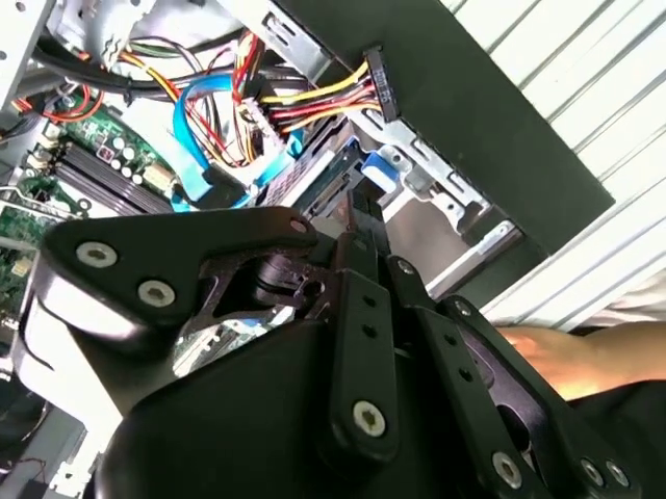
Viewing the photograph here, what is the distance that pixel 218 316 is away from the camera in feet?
0.342

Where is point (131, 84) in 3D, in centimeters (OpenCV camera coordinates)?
(-12.7, -10.4, 25.9)

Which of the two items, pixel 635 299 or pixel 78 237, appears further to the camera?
pixel 635 299

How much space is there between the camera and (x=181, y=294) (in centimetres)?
7.4

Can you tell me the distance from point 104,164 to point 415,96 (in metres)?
0.268

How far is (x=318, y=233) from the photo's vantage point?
4.98 inches

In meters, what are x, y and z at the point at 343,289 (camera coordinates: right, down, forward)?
(0.003, 0.010, 0.094)

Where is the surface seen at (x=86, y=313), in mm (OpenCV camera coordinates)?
(-40, 11, 67)

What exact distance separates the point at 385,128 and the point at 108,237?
11.6 centimetres

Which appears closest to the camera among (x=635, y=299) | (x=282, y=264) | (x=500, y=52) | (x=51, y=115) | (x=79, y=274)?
(x=79, y=274)

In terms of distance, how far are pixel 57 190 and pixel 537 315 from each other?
47.5cm

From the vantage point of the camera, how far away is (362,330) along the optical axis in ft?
0.275

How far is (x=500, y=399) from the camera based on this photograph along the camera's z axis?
10.6cm

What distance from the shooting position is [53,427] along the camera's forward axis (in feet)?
1.136

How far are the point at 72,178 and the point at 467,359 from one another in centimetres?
34.2

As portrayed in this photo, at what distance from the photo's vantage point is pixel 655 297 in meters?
0.691

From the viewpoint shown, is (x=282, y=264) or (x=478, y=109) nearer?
(x=282, y=264)

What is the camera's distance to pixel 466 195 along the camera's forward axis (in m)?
0.180

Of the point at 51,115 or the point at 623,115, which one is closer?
the point at 51,115

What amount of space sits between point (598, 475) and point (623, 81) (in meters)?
0.345

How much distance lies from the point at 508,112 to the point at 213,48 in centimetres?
22.6

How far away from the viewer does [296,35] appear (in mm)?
145

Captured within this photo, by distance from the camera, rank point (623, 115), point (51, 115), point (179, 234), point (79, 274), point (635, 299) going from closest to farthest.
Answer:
1. point (79, 274)
2. point (179, 234)
3. point (51, 115)
4. point (623, 115)
5. point (635, 299)
